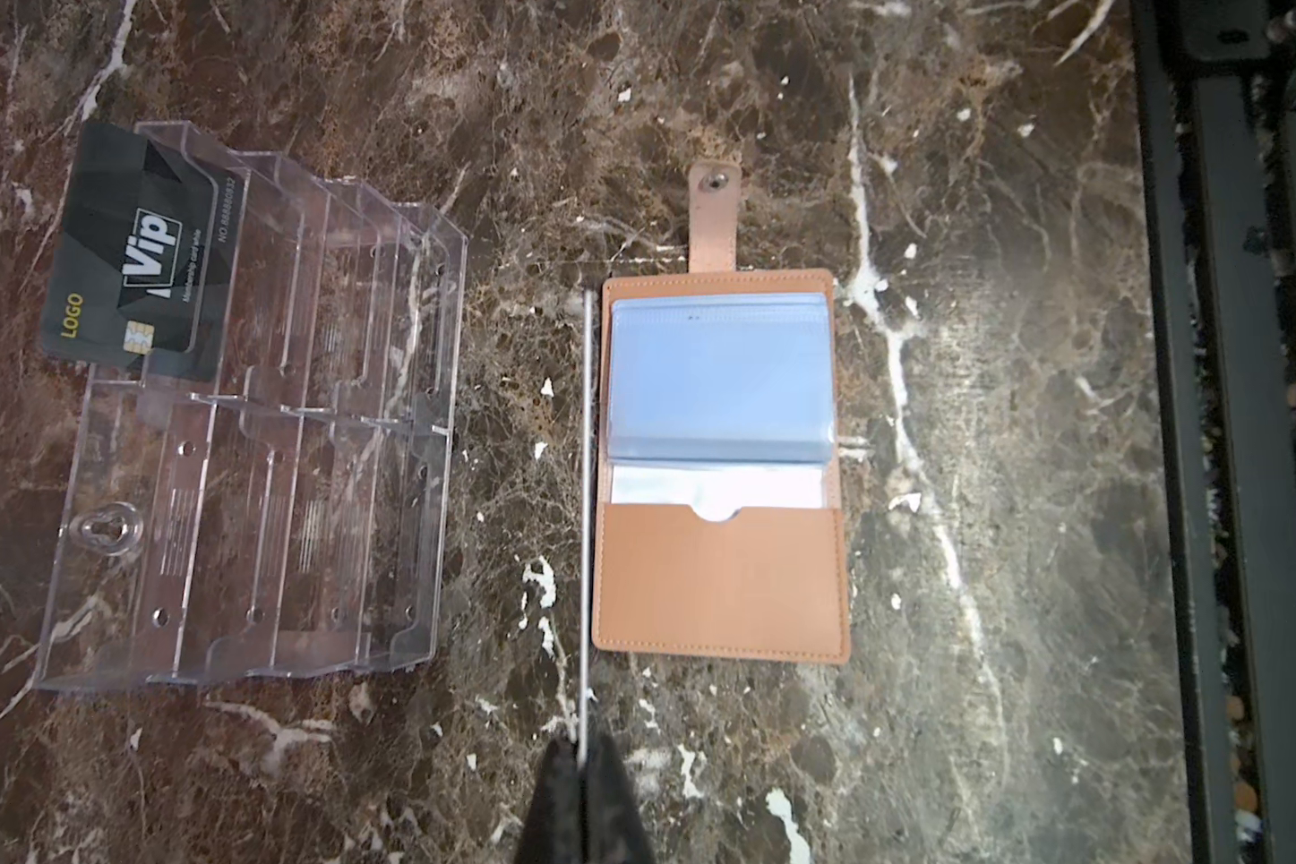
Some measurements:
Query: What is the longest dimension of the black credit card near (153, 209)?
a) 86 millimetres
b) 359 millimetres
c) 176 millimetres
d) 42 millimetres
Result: a
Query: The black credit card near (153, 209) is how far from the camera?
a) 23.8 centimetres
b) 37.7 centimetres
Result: a
